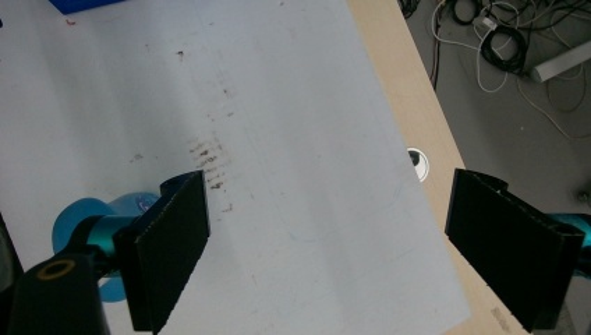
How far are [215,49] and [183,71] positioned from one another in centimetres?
5.2

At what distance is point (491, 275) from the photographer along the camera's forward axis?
0.078m

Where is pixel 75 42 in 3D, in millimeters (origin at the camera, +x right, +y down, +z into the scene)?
(-276, -156, 378)

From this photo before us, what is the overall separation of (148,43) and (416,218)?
434 mm

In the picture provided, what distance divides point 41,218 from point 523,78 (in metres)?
1.638

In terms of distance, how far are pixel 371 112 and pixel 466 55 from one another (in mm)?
1084

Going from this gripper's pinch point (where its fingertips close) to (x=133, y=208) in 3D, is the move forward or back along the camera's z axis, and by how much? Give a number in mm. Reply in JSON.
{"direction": "forward", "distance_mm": 188}

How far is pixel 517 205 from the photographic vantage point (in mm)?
69

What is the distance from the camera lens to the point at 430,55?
122.7cm

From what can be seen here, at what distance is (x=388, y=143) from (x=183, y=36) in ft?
1.035

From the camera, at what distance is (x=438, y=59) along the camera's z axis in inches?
48.47

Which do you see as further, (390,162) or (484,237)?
(390,162)

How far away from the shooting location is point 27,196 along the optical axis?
358mm

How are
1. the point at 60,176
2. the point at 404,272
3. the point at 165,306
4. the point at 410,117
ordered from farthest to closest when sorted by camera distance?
the point at 410,117, the point at 404,272, the point at 60,176, the point at 165,306

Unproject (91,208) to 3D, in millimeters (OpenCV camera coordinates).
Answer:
(-155, 32, 229)

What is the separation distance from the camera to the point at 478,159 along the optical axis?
1.233 m

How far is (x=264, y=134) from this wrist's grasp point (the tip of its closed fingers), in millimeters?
303

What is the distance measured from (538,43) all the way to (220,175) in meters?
1.561

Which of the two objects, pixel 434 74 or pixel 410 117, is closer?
pixel 410 117

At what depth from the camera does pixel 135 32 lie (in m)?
0.390

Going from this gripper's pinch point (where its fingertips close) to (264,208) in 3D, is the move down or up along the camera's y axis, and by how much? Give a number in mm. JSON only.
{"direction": "down", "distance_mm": 48}

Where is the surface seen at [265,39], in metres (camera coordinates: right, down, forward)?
(-0.041, -0.175, 0.417)

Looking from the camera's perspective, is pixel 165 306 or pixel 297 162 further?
pixel 297 162

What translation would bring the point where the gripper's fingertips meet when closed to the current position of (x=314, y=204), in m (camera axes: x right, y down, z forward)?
(0.017, 0.044, 0.299)

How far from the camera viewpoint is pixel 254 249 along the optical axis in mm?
395

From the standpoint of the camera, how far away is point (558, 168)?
1285 millimetres

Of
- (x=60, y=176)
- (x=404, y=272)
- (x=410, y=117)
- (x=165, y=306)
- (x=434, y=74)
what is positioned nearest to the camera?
(x=165, y=306)
